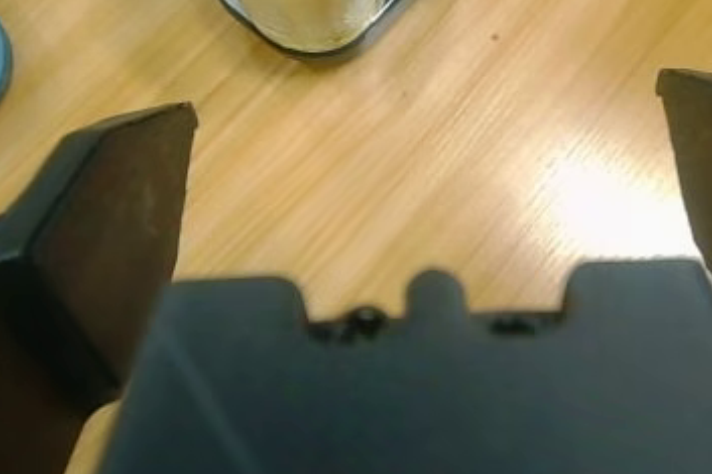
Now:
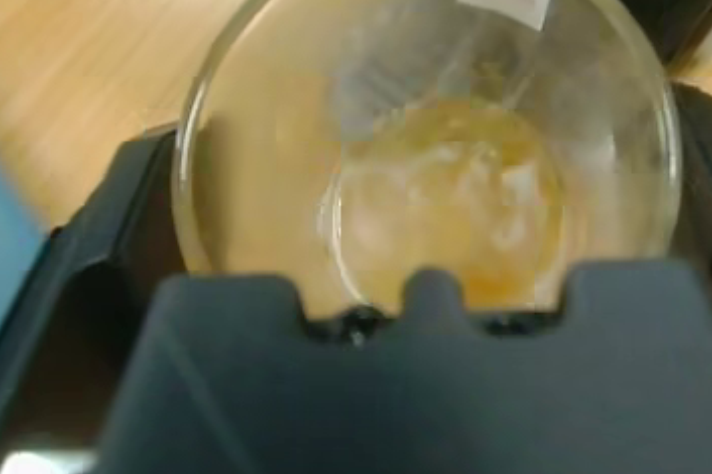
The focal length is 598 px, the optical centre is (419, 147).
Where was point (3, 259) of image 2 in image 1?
out of view
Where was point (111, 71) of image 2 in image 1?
out of view
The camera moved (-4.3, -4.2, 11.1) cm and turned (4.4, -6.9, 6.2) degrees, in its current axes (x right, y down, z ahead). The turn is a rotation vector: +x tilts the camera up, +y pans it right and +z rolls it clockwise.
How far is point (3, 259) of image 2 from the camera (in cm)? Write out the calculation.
Same point in image 1: out of view, so can't triangulate
Depth by eye ≈ 19.4 cm
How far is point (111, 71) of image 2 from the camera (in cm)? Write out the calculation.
Same point in image 1: out of view, so can't triangulate
Depth by eye ≈ 21.7 cm
